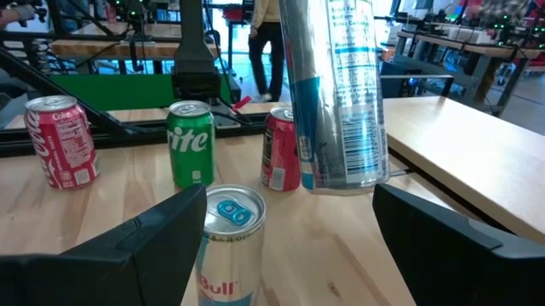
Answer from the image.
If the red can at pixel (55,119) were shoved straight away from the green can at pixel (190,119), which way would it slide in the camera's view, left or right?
Left
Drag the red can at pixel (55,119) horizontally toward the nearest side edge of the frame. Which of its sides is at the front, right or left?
Left
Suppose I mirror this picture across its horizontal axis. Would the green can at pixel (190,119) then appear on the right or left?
Left
